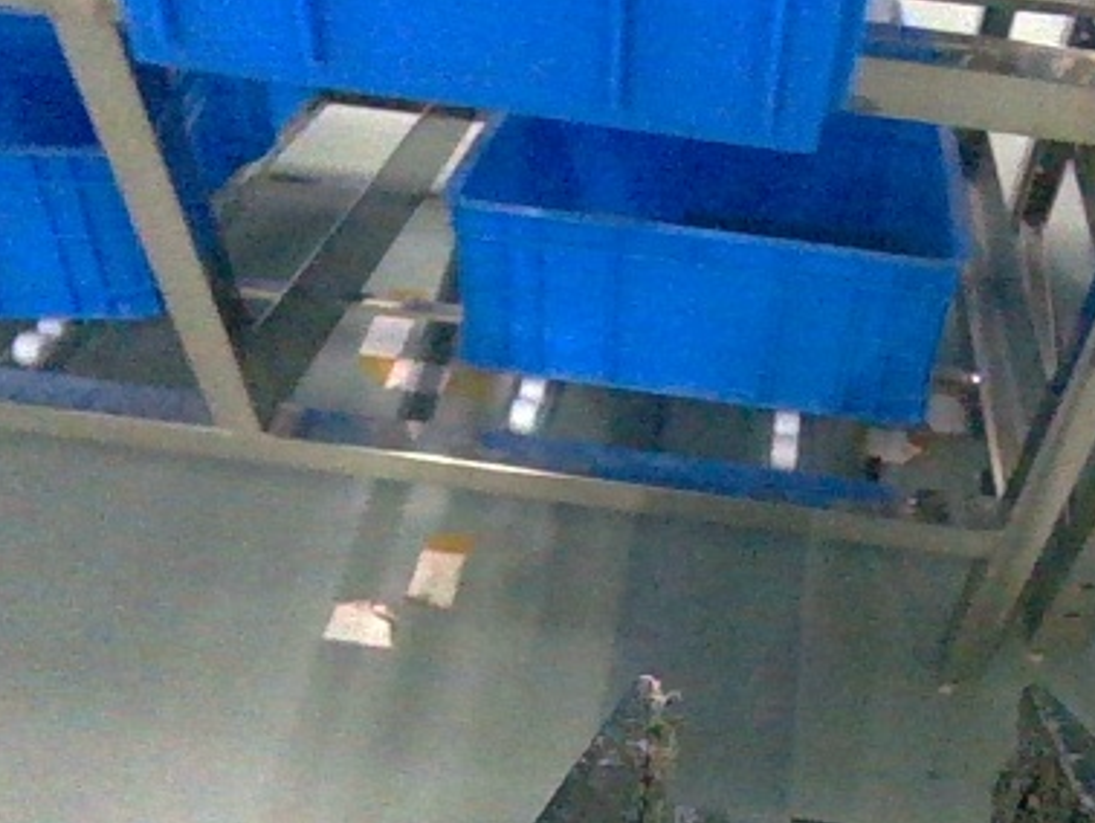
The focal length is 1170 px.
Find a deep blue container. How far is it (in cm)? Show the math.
Location: (632, 259)
Opposite edges: (455, 213), (955, 281)
Size in the image = sqrt((955 - 455)**2 + (281 - 213)**2) = 505 px
Actual size ~ 40.6 cm
Distance = focal length * actual size / size in the image = 1170 * 40.6 / 505 = 94.1 cm
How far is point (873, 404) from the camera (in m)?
1.026
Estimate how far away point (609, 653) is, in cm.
117.1
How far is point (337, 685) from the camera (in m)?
1.124
